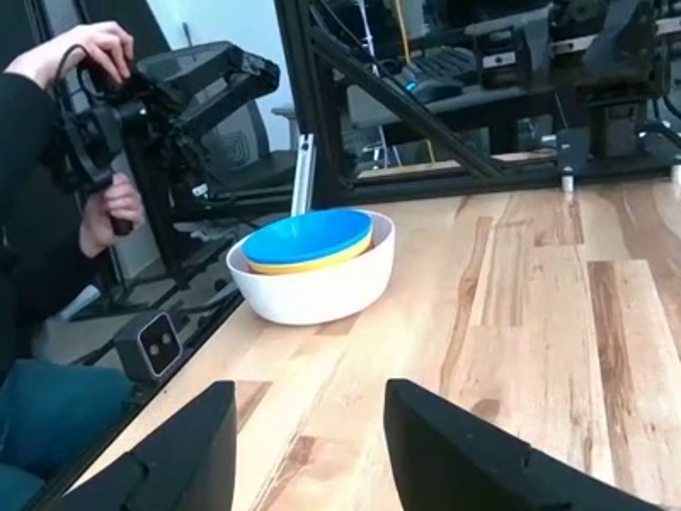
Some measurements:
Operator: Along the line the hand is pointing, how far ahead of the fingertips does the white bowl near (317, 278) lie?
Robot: 35.2 centimetres more.
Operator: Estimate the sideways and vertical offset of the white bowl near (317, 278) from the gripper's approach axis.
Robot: Go 3.3 centimetres to the right and 8.7 centimetres down.
